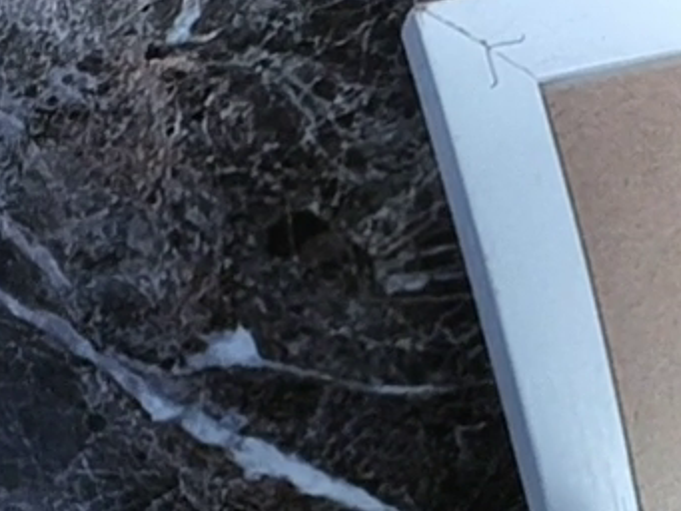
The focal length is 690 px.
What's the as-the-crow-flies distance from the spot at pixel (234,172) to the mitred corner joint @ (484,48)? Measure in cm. 4.4 cm
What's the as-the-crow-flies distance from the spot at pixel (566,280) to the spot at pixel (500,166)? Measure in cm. 2.1 cm
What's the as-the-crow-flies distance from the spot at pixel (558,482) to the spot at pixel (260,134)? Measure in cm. 7.5 cm
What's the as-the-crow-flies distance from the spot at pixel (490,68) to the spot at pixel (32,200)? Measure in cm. 7.8 cm
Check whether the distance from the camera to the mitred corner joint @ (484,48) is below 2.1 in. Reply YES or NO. NO
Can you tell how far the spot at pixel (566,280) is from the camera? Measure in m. 0.105 m
